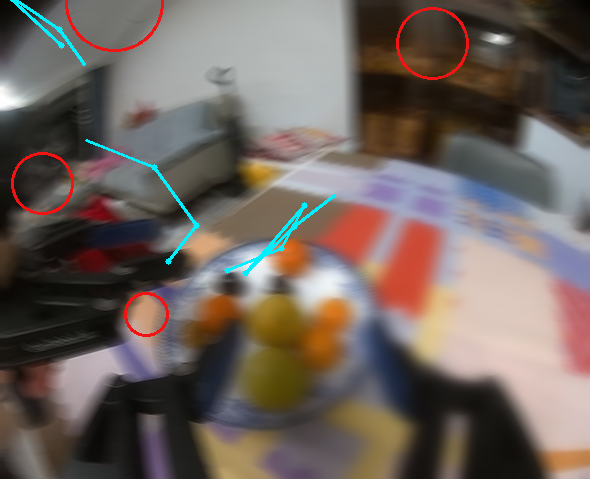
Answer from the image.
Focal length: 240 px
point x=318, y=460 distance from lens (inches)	4.6
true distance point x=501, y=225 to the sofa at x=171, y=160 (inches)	71.4
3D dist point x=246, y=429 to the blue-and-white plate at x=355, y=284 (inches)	6.6
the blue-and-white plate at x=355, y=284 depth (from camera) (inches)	9.2
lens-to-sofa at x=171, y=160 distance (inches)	59.2
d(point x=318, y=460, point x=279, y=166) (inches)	47.9
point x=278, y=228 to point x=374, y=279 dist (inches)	6.1
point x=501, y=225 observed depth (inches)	12.0
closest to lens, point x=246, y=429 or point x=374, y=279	point x=246, y=429
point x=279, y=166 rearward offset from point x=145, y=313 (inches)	38.0
